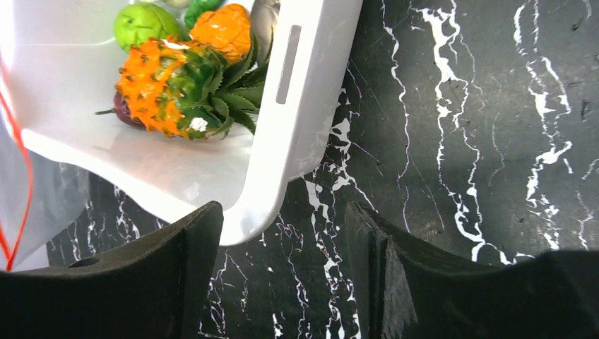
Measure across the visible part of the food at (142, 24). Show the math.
Actual size ≈ 6.3 cm
Edge pixels: (114, 32), (172, 16)
Apparent size = √((172 − 114)² + (32 − 16)²) = 60 px
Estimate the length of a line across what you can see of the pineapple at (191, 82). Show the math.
Actual size ≈ 8.9 cm
Edge pixels: (190, 41), (193, 138)
Apparent size = √((193 − 190)² + (138 − 41)²) = 97 px
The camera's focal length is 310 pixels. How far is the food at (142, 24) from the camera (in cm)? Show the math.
Distance = focal length × actual size ÷ apparent size = 310 × 6.3 ÷ 60 = 32.5 cm
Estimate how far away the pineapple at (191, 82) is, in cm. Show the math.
Distance = focal length × actual size ÷ apparent size = 310 × 8.9 ÷ 97 = 28.4 cm
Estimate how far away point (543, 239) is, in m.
0.227
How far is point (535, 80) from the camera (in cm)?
22.0
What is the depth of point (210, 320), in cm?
39.5
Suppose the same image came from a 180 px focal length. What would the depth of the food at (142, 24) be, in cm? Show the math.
Distance = focal length × actual size ÷ apparent size = 180 × 6.3 ÷ 60 = 18.9 cm
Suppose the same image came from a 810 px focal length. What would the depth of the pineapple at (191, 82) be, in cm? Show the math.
Distance = focal length × actual size ÷ apparent size = 810 × 8.9 ÷ 97 = 74.3 cm
